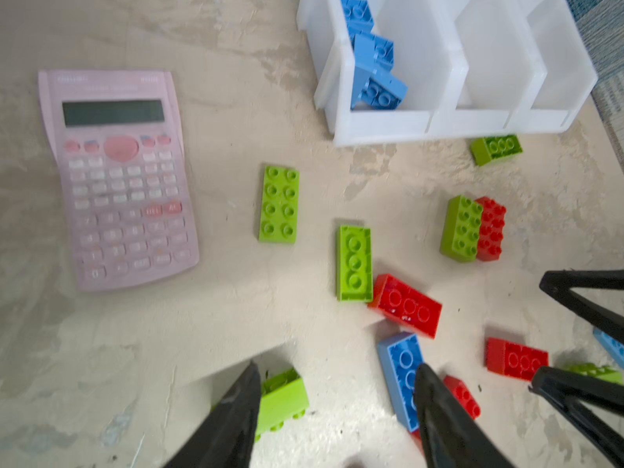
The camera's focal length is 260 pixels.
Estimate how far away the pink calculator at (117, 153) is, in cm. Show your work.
Actual size: about 15.4 cm
Edges: (103, 70), (139, 284)
Size in pixels = sqrt((139 - 103)^2 + (284 - 70)^2) = 217 px
Depth = focal length * actual size / size in pixels = 260 * 15.4 / 217 = 18.5 cm
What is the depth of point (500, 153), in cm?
33.7
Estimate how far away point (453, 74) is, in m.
0.249
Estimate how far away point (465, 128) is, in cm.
29.6
